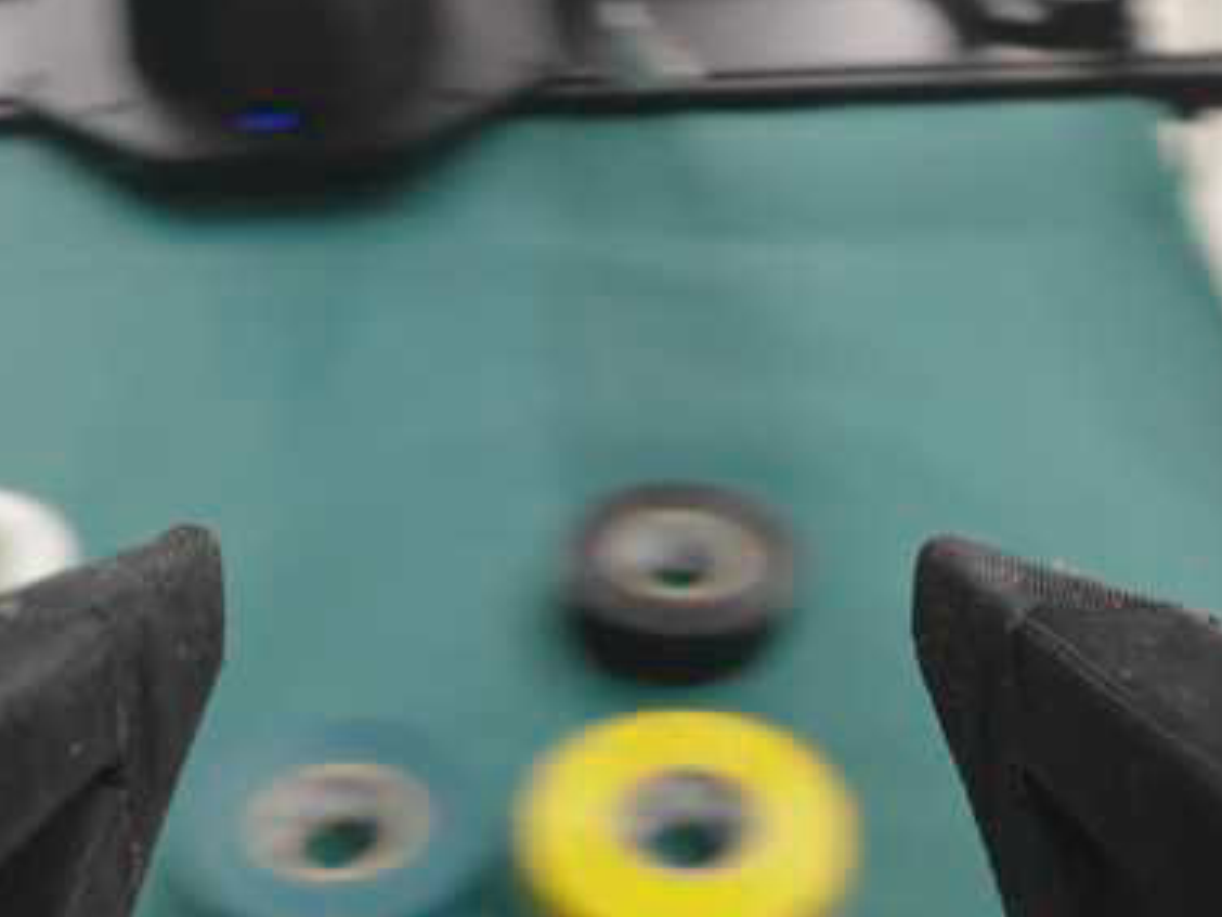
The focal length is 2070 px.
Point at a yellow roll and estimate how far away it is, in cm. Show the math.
Pixel: (684, 837)
Endpoints: (537, 910), (822, 761)
Size in the image = sqrt((822 - 537)^2 + (910 - 761)^2) = 322 px
Actual size ≈ 8.1 cm
Distance = focal length * actual size / size in the image = 2070 * 8.1 / 322 = 52.1 cm
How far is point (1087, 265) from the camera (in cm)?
73.5
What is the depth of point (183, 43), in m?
0.756
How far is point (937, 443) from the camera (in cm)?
65.0
